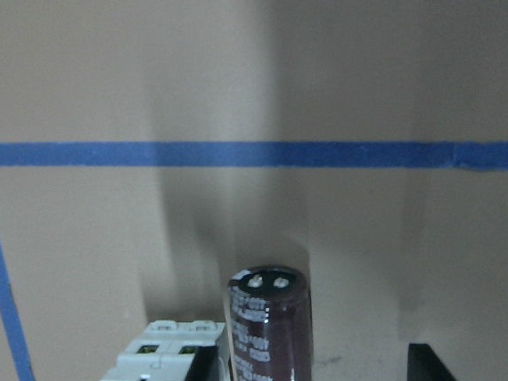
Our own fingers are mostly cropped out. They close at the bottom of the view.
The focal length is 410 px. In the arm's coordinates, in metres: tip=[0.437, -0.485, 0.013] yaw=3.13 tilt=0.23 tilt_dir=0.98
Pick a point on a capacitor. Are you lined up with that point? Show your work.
Capacitor: pixel (268, 343)
Where the gripper would land: (312, 343)
Offset right in the picture ≈ -0.017 m
Offset up in the picture ≈ 0.007 m
Picture right, in the arm's axes = (cos(yaw), sin(yaw)) = (cos(3.13), sin(3.13)) = (-1.000, 0.012)
Picture up, in the arm's axes = (-sin(yaw), cos(yaw)) = (-0.012, -1.000)
Move = offset right × picture right + offset up × picture up = -0.017 × (-1.000, 0.012) + 0.007 × (-0.012, -1.000) = (0.017, -0.007) m
Target = tip + move = (0.437, -0.485) + (0.017, -0.007) = (0.454, -0.492) m
Length of the move = √(0.017² + (-0.007)²) = 0.018 m
Lined up (within 0.02 m)? 0.018 < 0.02, so yes
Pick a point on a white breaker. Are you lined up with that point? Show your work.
White breaker: pixel (159, 375)
Where the gripper would land: (312, 343)
Offset right in the picture ≈ -0.058 m
Offset up in the picture ≈ -0.004 m
Picture right, in the arm's axes = (cos(yaw), sin(yaw)) = (cos(3.13), sin(3.13)) = (-1.000, 0.012)
Picture up, in the arm's axes = (-sin(yaw), cos(yaw)) = (-0.012, -1.000)
Move = offset right × picture right + offset up × picture up = -0.058 × (-1.000, 0.012) + (-0.004) × (-0.012, -1.000) = (0.058, 0.003) m
Target = tip + move = (0.437, -0.485) + (0.058, 0.003) = (0.495, -0.482) m
Length of the move = √(0.058² + 0.003²) = 0.058 m
Lined up (within 0.02 m)? 0.058 ≥ 0.02, so no
